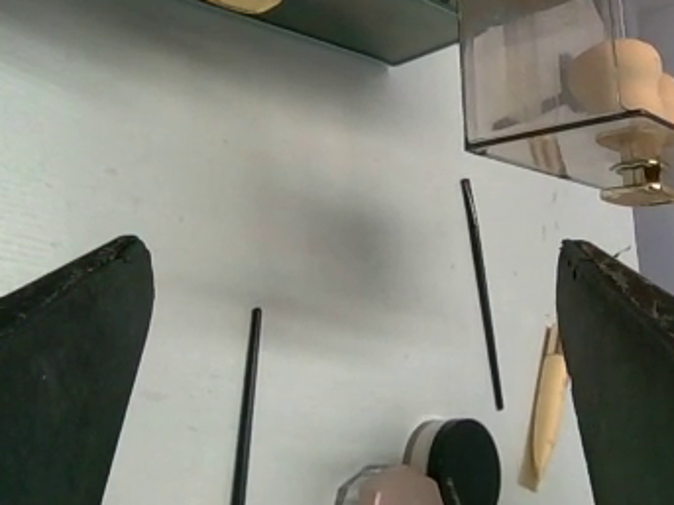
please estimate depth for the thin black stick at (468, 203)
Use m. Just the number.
0.557

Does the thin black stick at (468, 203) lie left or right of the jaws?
right

